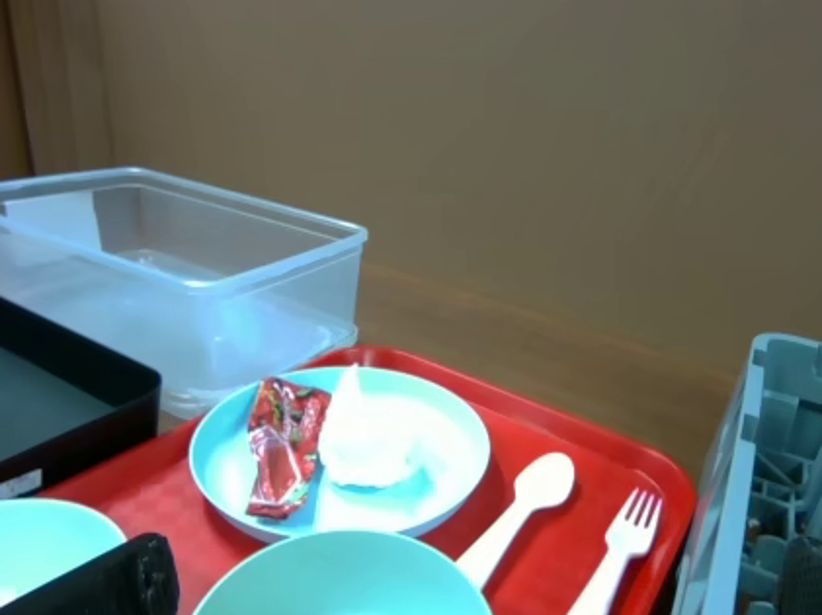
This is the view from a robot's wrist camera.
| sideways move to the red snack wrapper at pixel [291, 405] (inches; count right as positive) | -5 |
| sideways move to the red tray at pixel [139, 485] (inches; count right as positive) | -8 |
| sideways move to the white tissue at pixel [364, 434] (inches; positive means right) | -3 |
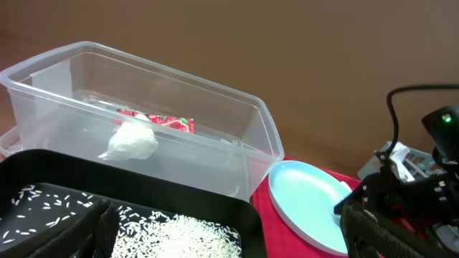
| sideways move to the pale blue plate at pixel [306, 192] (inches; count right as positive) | 5 |
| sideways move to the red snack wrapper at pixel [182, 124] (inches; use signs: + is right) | -3 |
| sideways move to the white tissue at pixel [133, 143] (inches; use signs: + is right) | -4 |
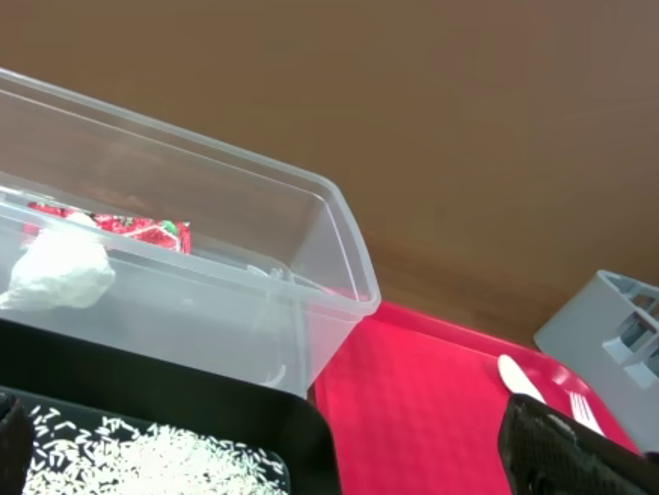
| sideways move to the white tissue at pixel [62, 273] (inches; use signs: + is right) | -4 |
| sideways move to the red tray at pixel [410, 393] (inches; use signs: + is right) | 5 |
